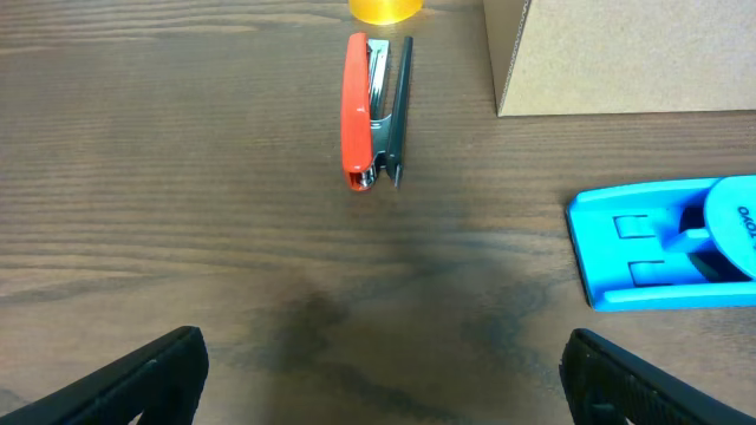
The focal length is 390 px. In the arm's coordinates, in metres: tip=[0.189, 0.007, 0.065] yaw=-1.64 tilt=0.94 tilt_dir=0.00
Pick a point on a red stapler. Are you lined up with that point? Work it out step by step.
Red stapler: at (371, 131)
Going straight down, the gripper lands at: (392, 375)
Gap right in the image ≈ -0.010 m
Gap up in the image ≈ 0.116 m
Image right, in the arm's axes = (cos(yaw), sin(yaw)) = (cos(-1.64), sin(-1.64)) = (-0.069, -0.998)
Image up, in the arm's axes = (-sin(yaw), cos(yaw)) = (0.998, -0.069)
Move = gap right × image right + gap up × image up = -0.010 × (-0.069, -0.998) + 0.116 × (0.998, -0.069) = (0.116, 0.002) m
New position = tip + move = (0.189, 0.007) + (0.116, 0.002) = (0.305, 0.009) m
Length of the move = √(0.116² + 0.002²) = 0.116 m
Lined up (within 0.02 m)? 0.116 ≥ 0.02, so no
